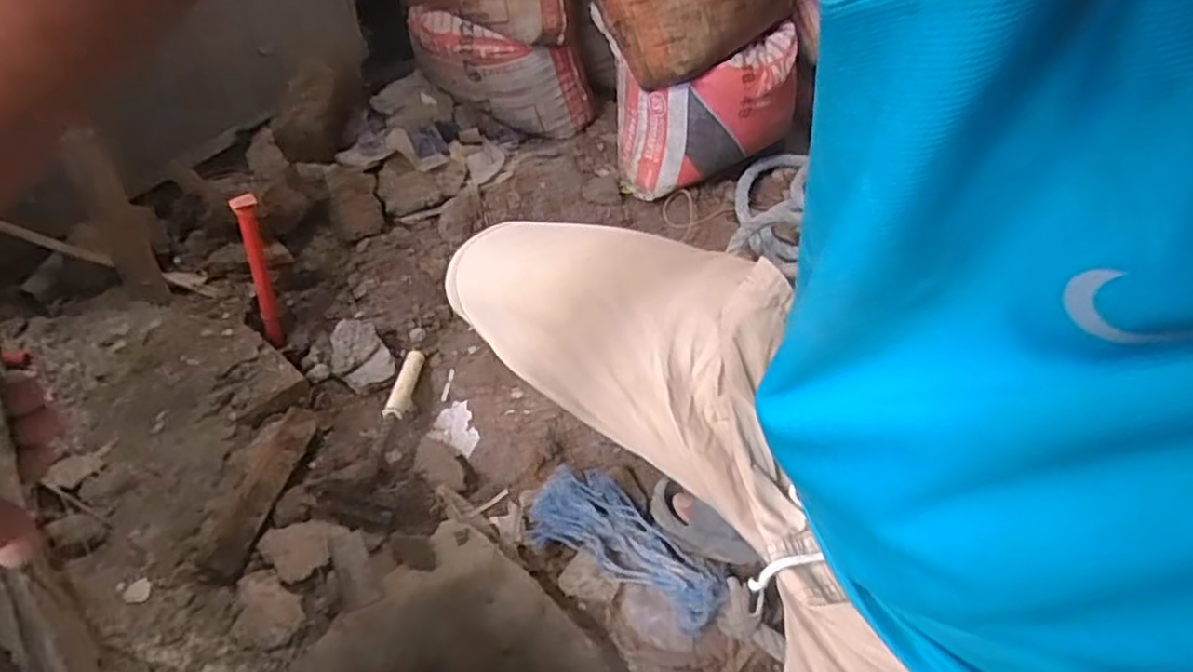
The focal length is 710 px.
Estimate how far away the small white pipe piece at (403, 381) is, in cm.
101.9
